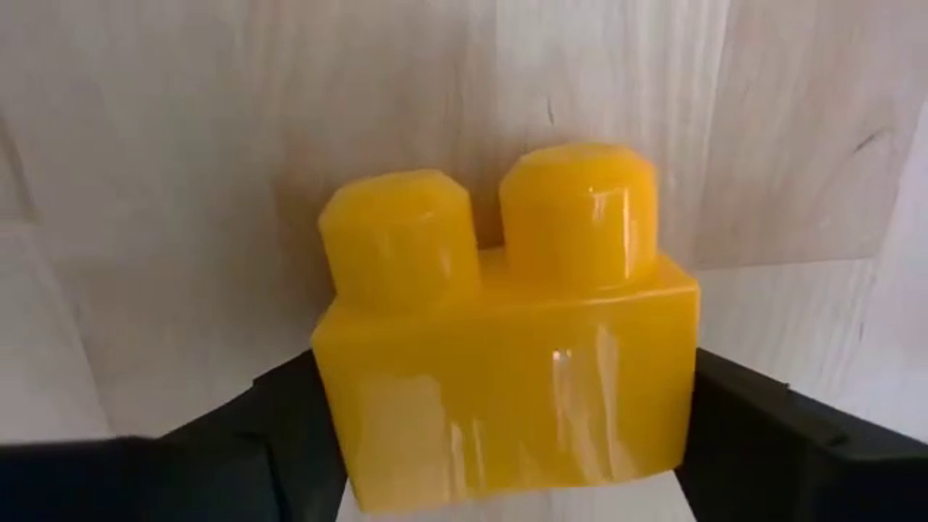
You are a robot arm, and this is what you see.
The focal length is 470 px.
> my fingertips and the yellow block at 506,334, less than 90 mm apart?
Yes
